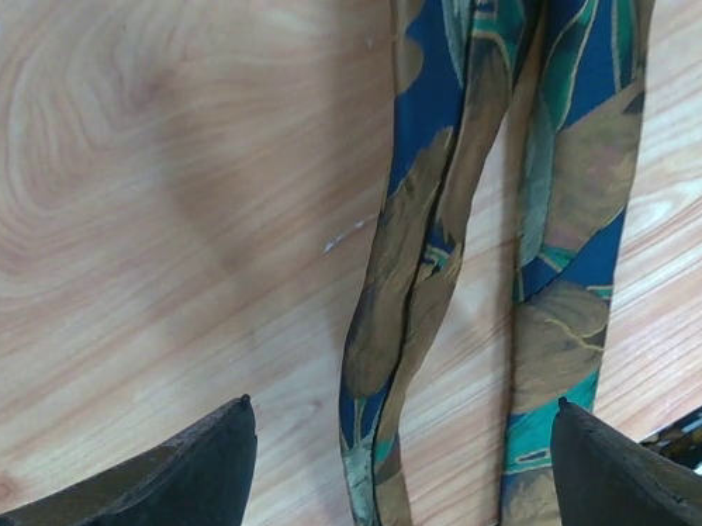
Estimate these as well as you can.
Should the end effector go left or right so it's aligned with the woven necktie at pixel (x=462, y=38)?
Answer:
For the woven necktie at pixel (x=462, y=38), it's right.
